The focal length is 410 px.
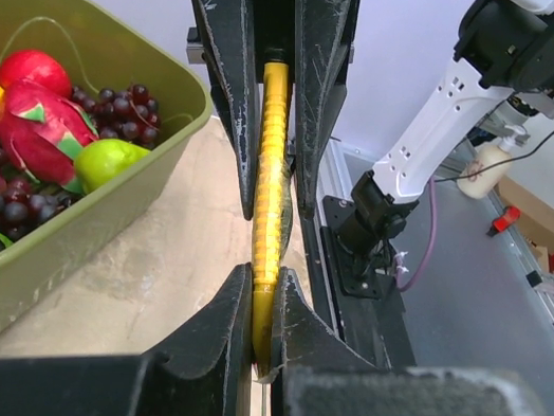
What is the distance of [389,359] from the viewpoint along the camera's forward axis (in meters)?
0.561

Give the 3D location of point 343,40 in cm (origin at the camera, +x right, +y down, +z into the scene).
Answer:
(2.6, -6.5, 15.9)

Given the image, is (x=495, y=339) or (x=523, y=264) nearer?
(x=495, y=339)

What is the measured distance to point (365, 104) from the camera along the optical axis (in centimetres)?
82.9

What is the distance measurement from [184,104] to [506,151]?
0.766 m

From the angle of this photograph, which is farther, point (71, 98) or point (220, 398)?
point (71, 98)

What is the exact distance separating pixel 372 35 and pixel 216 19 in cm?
66.3

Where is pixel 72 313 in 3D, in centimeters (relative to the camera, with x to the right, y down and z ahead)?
(-21.0, 10.8, 42.6)

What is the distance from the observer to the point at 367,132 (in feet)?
2.892

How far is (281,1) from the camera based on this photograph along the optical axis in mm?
158

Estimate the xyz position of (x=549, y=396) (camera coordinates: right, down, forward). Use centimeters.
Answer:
(44.3, 30.6, 65.4)

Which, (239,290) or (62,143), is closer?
(239,290)

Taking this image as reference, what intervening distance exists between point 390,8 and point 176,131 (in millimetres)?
436

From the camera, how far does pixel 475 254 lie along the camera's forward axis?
0.840 metres

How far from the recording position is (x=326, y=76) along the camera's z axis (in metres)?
0.142

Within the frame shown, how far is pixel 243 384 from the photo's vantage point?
95 millimetres

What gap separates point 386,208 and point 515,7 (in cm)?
27.3

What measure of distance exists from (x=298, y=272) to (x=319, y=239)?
0.089 meters

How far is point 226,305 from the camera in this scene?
10.3 cm

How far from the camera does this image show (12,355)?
379 mm

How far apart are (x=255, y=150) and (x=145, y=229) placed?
1.383 feet

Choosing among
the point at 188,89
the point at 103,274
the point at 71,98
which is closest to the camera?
the point at 103,274

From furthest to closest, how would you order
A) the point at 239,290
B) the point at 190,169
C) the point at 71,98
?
1. the point at 190,169
2. the point at 71,98
3. the point at 239,290
